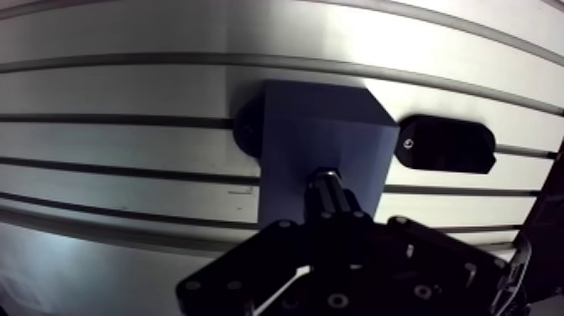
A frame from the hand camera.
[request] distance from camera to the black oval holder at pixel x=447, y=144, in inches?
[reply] 8.5 in
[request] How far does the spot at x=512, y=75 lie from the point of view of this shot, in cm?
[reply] 21.3 cm
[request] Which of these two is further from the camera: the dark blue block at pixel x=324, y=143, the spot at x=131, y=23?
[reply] the spot at x=131, y=23
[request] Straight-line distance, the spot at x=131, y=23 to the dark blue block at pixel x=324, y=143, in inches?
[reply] 6.3 in
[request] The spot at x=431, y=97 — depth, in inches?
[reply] 9.0 in
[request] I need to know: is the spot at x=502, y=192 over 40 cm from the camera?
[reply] no
